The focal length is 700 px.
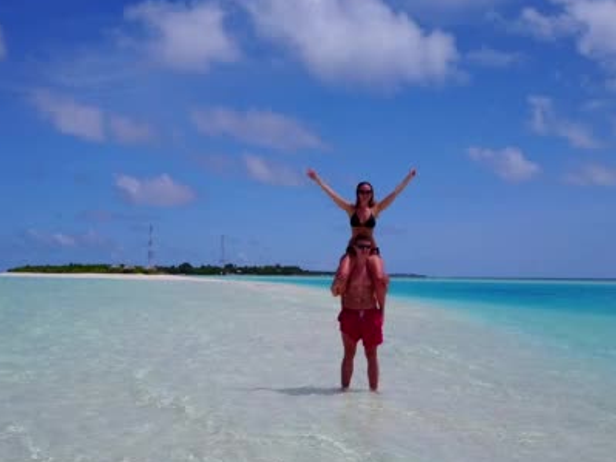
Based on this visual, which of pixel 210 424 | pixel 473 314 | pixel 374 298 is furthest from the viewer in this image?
pixel 473 314

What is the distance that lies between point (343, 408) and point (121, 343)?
18.9 feet

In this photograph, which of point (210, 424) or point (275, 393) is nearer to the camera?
point (210, 424)

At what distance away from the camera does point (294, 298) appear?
31.1 meters

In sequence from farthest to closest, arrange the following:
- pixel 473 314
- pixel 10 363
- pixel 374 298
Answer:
1. pixel 473 314
2. pixel 10 363
3. pixel 374 298

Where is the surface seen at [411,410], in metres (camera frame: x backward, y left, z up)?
(-6.56, -0.97, -1.68)

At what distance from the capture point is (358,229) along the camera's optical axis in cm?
710

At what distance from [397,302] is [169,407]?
27081 millimetres

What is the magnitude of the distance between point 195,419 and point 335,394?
1.78m

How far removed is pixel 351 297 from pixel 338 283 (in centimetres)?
20

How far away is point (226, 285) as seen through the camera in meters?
56.6

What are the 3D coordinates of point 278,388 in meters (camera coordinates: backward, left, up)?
(-7.47, 0.31, -1.68)

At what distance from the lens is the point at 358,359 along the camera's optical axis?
9.95m

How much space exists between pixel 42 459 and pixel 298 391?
10.4 feet

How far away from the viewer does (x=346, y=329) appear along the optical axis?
7.19 meters

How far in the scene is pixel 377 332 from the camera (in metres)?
7.06

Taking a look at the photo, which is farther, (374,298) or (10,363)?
(10,363)

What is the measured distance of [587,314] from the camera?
28.3 m

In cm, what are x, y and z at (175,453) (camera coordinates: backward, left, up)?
(-480, 91, -153)

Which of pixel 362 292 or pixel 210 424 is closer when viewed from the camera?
pixel 210 424

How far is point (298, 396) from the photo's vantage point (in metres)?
7.02

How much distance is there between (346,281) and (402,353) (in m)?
4.54

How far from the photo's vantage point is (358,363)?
31.3 feet
